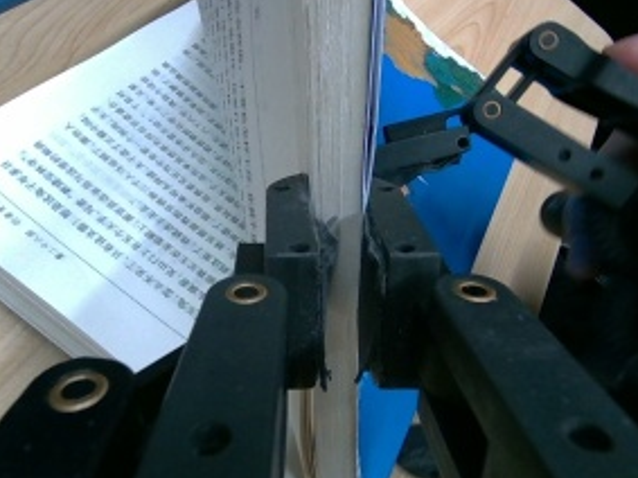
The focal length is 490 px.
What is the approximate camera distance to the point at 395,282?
0.08m

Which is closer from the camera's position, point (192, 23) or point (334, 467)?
point (334, 467)

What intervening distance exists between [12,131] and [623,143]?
0.20 metres

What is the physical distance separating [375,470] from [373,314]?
101 mm

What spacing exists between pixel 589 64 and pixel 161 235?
145 millimetres

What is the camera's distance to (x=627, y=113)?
0.468 feet

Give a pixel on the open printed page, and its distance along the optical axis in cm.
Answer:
(98,206), 16.9 cm

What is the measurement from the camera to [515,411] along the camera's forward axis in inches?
2.08

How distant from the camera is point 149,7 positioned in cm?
23.8

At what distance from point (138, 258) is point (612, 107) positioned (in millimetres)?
156

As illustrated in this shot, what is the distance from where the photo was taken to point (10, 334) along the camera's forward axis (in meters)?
0.16

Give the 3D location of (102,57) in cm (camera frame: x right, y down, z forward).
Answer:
(-9.0, -7.5, 19.7)

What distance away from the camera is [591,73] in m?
0.14

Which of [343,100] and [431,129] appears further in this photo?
[431,129]

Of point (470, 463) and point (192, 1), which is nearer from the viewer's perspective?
point (470, 463)

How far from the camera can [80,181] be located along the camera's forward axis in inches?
6.69

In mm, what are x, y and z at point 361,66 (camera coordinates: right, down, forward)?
(7, -29, 83)

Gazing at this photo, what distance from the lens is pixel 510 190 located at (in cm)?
29.9
